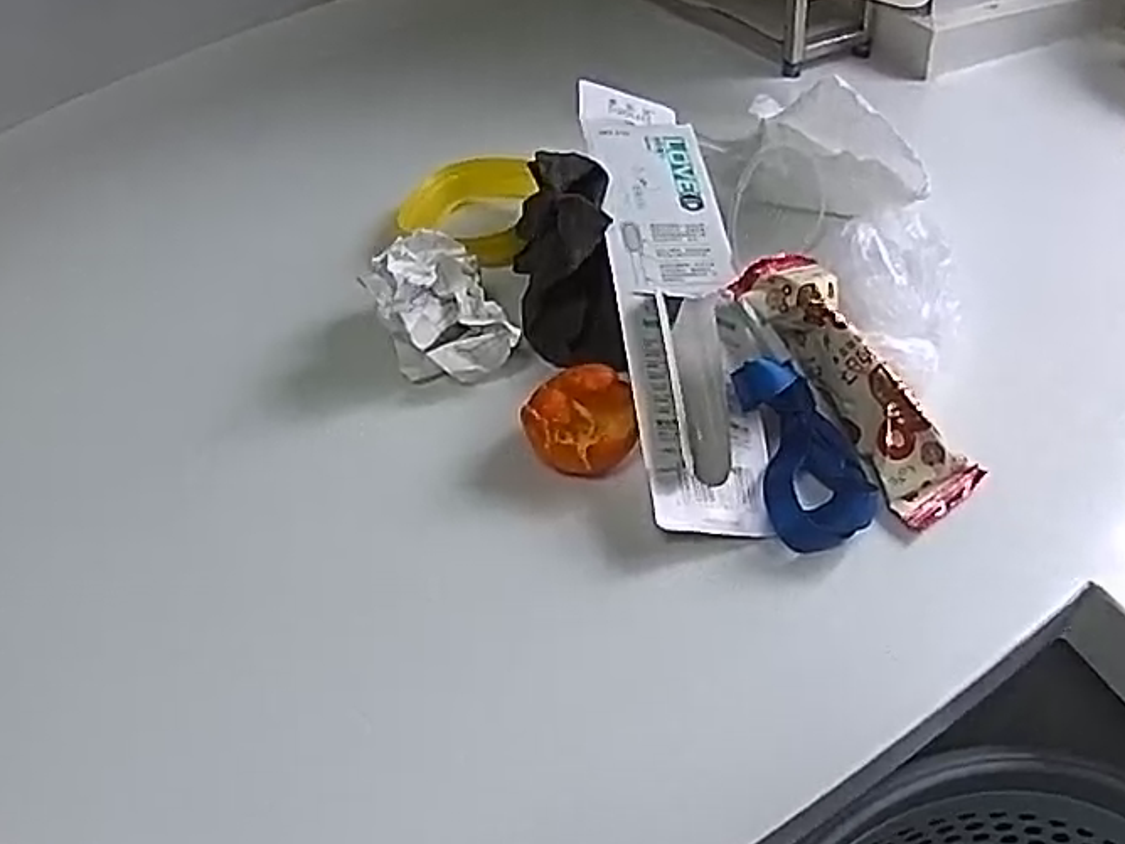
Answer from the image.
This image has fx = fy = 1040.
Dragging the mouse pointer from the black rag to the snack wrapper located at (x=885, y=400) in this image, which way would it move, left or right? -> right
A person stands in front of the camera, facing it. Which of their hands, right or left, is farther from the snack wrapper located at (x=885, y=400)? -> right
